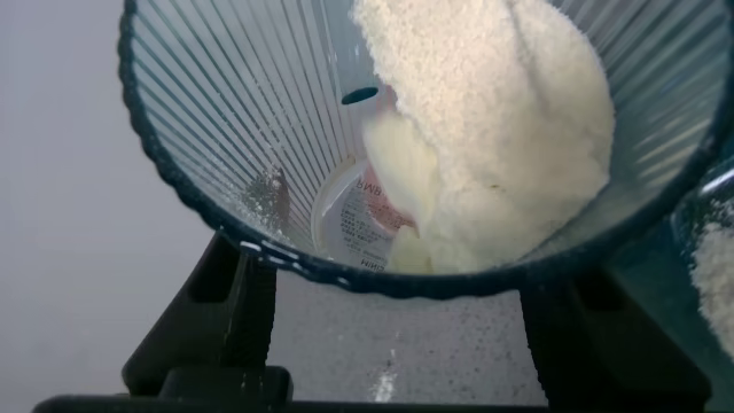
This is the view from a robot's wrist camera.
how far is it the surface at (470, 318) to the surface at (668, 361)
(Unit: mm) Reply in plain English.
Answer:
I get 263 mm.
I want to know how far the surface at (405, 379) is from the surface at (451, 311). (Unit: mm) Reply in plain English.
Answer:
Somewhere around 82 mm.
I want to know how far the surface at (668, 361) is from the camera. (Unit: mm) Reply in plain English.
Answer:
It's roughly 68 mm from the lens.
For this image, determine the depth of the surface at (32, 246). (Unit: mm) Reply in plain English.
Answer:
It's about 491 mm away.
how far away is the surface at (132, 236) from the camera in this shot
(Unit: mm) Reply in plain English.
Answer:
539 mm from the camera.
